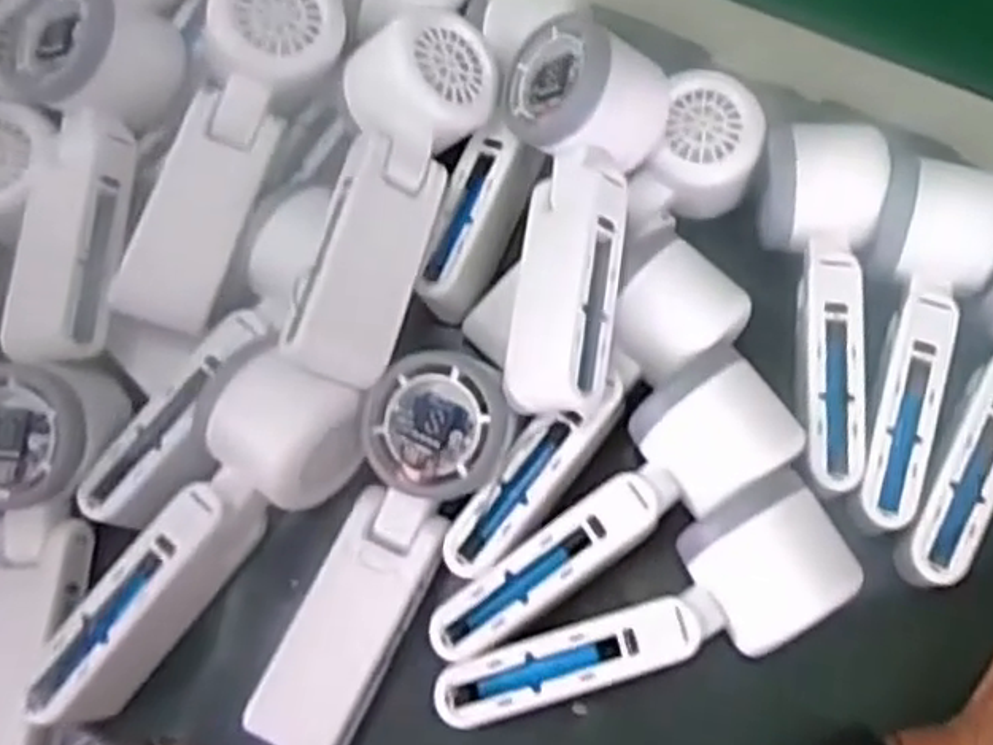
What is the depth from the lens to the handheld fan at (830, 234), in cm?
44.7
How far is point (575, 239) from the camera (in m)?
0.39
